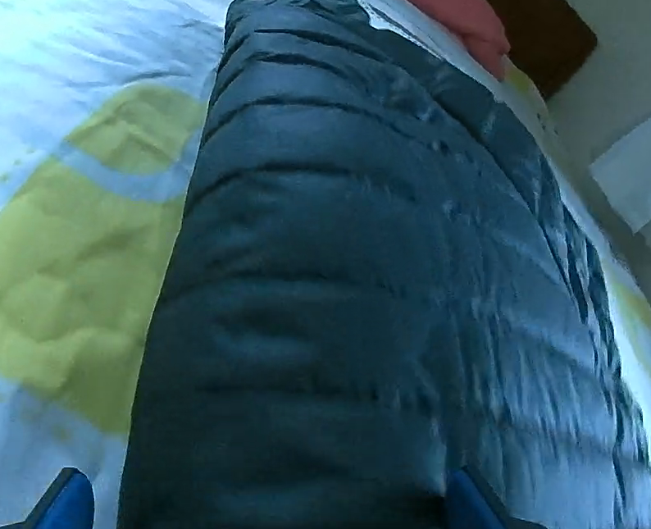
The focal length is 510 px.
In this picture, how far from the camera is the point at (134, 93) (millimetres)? 248 millimeters.
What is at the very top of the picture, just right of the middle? A reddish-pink piece of fabric
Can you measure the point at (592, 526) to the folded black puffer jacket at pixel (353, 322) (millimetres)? 108 millimeters.
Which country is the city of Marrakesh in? Marrakesh is in Morocco.
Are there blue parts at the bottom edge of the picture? Yes, there are.
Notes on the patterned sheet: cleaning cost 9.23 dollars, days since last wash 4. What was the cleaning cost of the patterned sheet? 9.23 dollars
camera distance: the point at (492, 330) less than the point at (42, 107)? Yes.
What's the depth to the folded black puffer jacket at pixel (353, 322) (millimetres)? 128 millimeters.
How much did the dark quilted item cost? The photo can't tell me its price.
